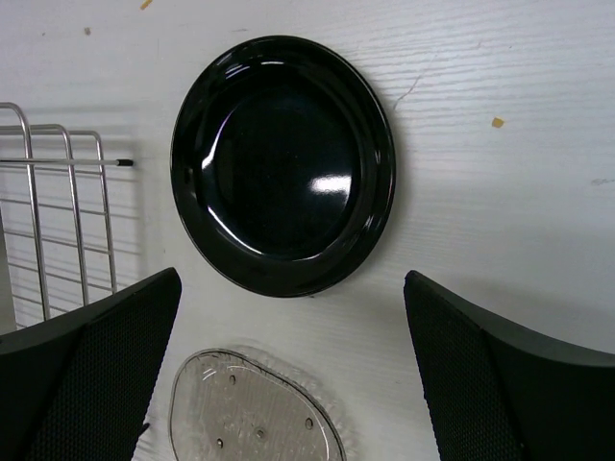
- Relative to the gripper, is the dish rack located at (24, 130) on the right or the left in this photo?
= left
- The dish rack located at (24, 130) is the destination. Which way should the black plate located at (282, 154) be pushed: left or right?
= left
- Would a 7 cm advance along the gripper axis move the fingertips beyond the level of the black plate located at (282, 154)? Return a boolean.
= false
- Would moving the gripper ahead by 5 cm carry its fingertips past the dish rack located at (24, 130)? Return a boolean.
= false
